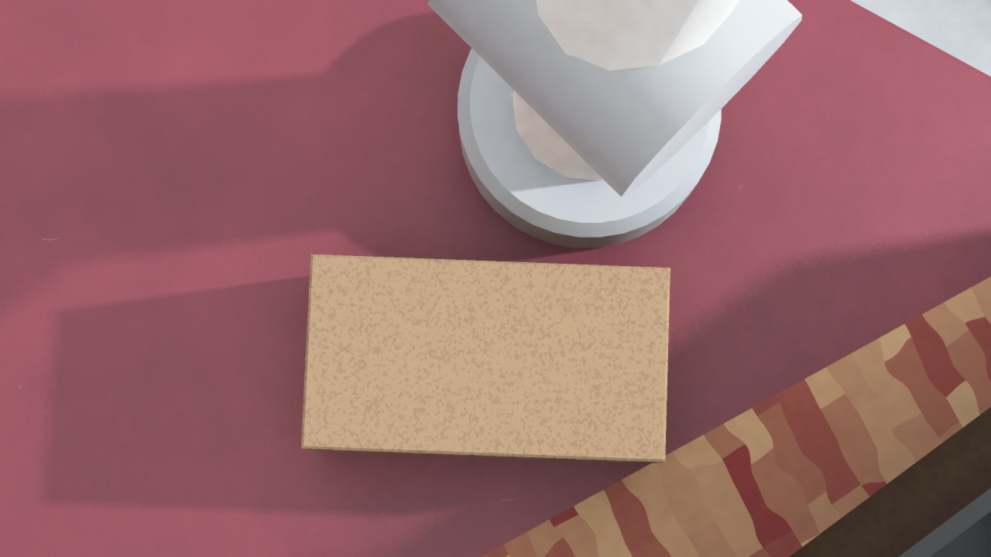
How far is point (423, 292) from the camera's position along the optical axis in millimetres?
525

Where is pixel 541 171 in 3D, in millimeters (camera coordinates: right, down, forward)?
(15, -34, 545)

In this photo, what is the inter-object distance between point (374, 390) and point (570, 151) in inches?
3.68

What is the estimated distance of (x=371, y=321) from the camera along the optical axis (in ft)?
1.718

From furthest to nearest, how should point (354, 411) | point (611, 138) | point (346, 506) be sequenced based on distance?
point (346, 506) > point (354, 411) > point (611, 138)

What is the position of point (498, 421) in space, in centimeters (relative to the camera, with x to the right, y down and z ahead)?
(0.1, 4.3, 52.0)

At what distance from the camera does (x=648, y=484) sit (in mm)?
569

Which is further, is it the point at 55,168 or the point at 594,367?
the point at 55,168

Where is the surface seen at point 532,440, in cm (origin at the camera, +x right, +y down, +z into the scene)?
(1.1, 4.9, 52.0)

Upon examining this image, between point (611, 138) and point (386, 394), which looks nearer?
point (611, 138)

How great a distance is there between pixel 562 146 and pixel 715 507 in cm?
14.1

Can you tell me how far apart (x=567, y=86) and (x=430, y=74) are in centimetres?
17.3

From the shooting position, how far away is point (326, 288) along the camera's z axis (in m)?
0.525

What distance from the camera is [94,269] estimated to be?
0.577 meters

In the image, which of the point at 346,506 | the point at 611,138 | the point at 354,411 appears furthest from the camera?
the point at 346,506

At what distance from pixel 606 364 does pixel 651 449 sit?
0.095 feet

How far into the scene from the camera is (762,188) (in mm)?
580

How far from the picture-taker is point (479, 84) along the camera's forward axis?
0.548 metres

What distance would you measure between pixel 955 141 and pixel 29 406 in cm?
32.2

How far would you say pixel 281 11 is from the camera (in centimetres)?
58.6

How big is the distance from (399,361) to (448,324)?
0.019m

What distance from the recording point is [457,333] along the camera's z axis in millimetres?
523
